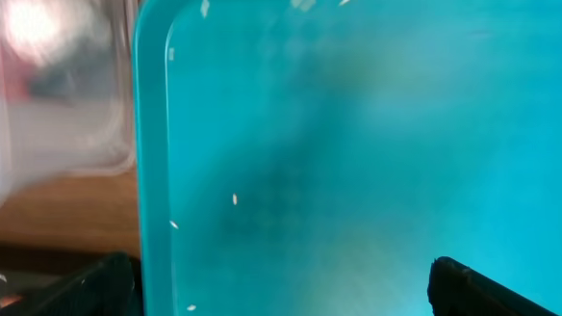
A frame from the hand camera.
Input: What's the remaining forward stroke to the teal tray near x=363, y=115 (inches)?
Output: Still 4.3 in.
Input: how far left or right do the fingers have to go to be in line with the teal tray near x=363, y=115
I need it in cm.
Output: From here, 5.0 cm right.
